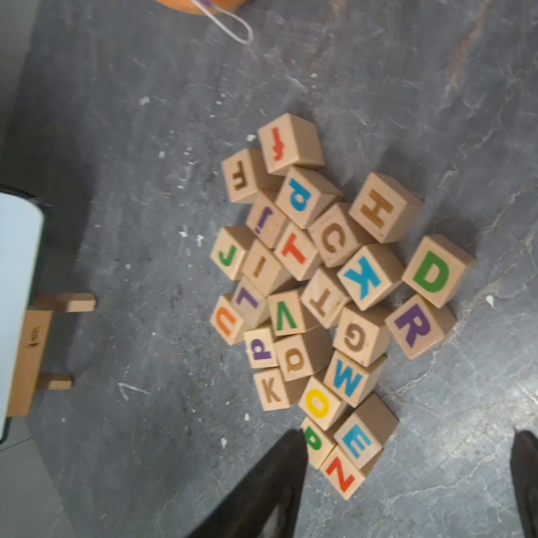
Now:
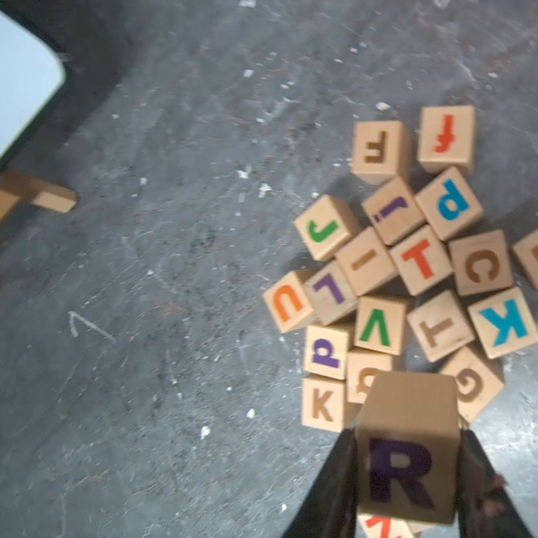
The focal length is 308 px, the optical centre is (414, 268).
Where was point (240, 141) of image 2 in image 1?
[173, 209]
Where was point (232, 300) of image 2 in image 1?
[208, 334]
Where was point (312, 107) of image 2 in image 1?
[208, 160]
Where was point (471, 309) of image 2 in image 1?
[339, 275]
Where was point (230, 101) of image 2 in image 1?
[158, 181]
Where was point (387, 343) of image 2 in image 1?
[295, 326]
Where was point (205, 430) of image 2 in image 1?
[223, 441]
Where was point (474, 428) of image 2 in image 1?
[390, 372]
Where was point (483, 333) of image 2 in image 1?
[352, 291]
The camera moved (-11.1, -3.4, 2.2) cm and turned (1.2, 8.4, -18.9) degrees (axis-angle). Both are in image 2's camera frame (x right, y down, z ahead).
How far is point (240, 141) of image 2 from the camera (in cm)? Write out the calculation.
Match in image 1: (173, 209)
Lens distortion: small, but non-square pixels can throw off triangulation
Depth ≈ 25.0 cm
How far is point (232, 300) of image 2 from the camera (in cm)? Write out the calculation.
Match in image 1: (208, 334)
Lens distortion: small
Corrected for the turn = (208, 334) rotated by (-1.2, -8.4, 18.9) degrees = (121, 262)
Shift in x = 121 - 232 = -111 px
Pixels from centre = 121 - 414 = -293 px
Depth = (focal length · move right - pixels from centre · move ahead) / shift = (308 · (-11.1) - (-293) · 2.2) / (-111) = (-3418.8 - (-644.6)) / (-111) = -2774.2 / (-111) = 25.0 cm
